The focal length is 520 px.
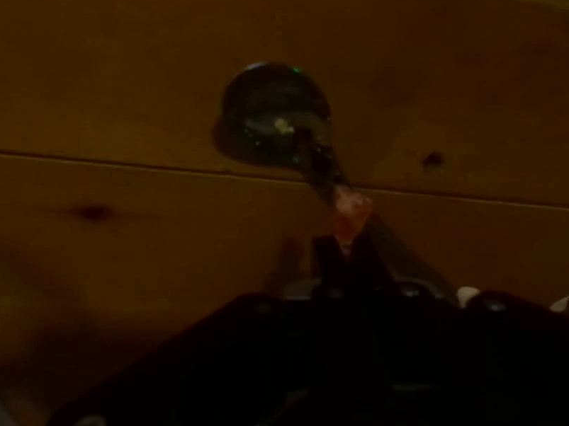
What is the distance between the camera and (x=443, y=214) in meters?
0.238

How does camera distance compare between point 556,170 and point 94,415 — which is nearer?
point 94,415

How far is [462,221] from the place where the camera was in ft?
0.794

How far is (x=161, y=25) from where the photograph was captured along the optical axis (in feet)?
0.564

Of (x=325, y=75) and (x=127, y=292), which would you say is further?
(x=127, y=292)

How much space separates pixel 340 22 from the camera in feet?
0.595

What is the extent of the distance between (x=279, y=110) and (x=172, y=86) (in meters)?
0.040

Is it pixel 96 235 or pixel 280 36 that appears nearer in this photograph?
pixel 280 36

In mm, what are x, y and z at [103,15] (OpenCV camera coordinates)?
(-60, -65, 167)

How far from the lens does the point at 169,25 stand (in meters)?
0.172

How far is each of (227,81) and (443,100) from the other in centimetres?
8.4

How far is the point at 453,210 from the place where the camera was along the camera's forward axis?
237mm

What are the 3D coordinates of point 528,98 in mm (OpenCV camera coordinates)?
(96, -45, 210)

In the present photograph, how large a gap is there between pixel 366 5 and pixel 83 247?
0.148m

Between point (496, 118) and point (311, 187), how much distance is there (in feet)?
0.258

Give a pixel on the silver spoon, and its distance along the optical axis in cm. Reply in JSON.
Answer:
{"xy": [273, 103], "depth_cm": 18.3}

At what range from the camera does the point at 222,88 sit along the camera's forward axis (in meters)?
0.187

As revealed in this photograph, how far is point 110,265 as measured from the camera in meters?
0.225
